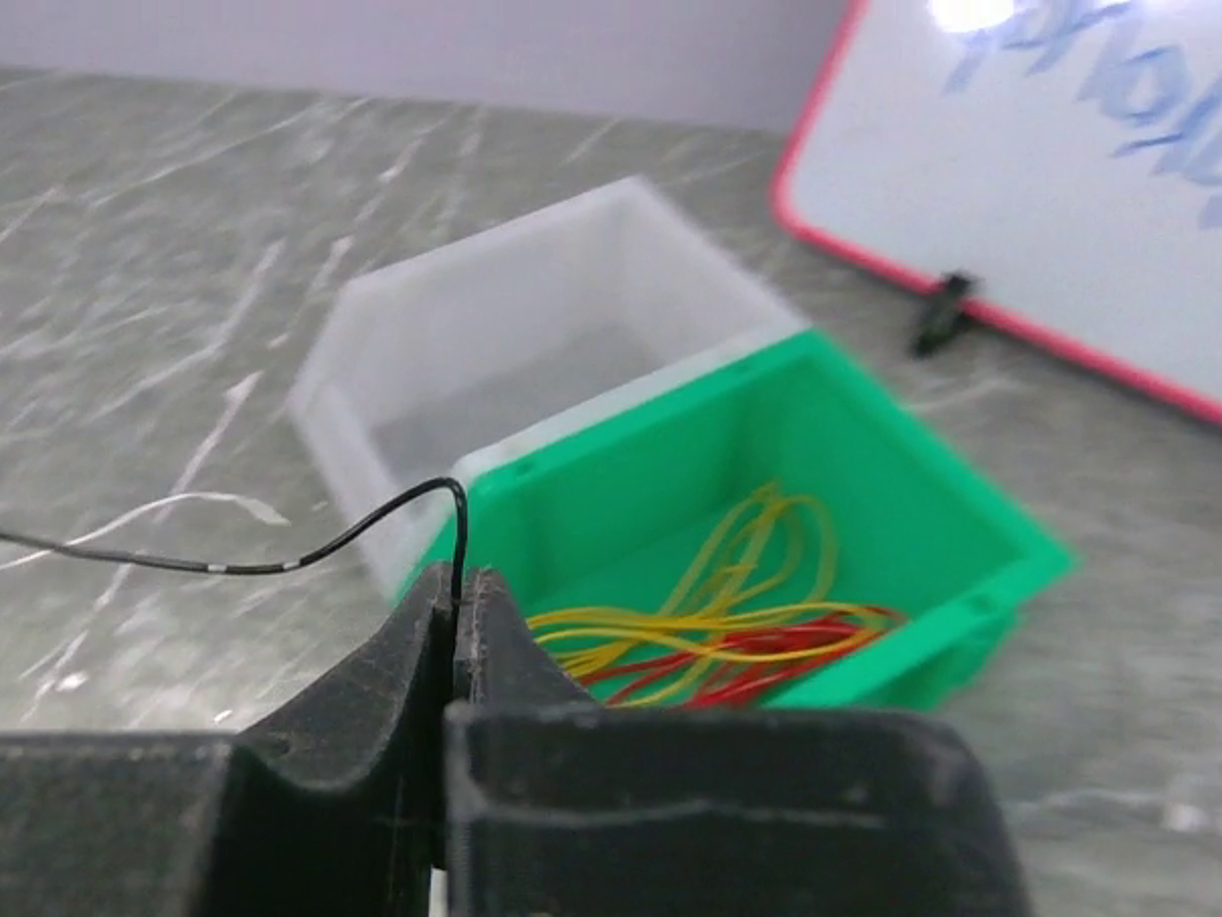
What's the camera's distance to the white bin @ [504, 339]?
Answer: About 41.4 centimetres
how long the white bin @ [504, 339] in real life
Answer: About 19.2 centimetres
